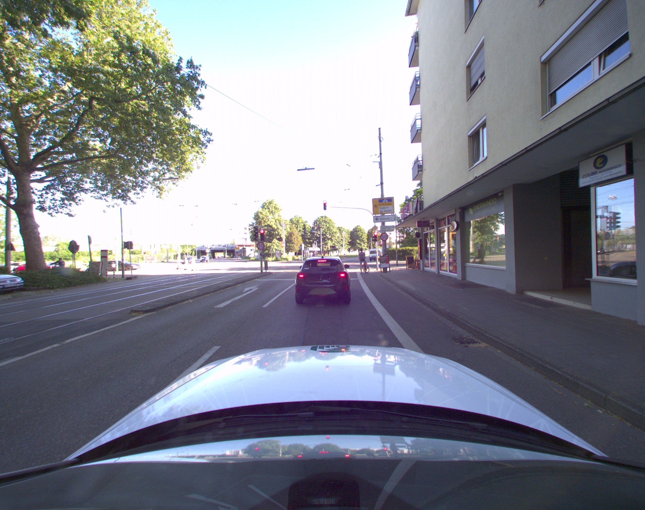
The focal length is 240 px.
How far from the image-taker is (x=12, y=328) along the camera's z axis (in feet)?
17.1

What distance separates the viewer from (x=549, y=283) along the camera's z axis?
6951 mm

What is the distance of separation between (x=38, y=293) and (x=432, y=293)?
18.6 meters

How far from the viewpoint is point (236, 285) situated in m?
12.0

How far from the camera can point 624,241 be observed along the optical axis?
14.4ft

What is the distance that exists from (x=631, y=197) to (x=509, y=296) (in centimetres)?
338

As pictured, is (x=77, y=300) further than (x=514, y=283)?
Yes

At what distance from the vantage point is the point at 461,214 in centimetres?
1055

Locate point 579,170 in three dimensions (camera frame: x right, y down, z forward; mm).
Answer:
(5189, -1670, 4949)

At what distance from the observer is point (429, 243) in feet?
49.8

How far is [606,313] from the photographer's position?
4.63 metres

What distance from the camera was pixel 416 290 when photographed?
8679 millimetres

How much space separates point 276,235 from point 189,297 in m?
53.2

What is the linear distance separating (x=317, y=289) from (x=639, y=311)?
20.4ft

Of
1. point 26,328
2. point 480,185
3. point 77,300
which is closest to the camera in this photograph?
point 26,328

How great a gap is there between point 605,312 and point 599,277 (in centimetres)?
68

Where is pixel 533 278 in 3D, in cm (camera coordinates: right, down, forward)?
(601, 72, 700)

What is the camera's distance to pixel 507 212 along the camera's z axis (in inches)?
287

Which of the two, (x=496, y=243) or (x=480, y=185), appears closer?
(x=480, y=185)

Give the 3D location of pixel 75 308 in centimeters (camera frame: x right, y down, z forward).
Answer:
(-758, 164, 728)

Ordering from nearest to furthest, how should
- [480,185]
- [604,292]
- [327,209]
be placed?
[604,292]
[480,185]
[327,209]

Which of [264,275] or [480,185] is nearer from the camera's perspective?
[480,185]

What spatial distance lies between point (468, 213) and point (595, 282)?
572 cm
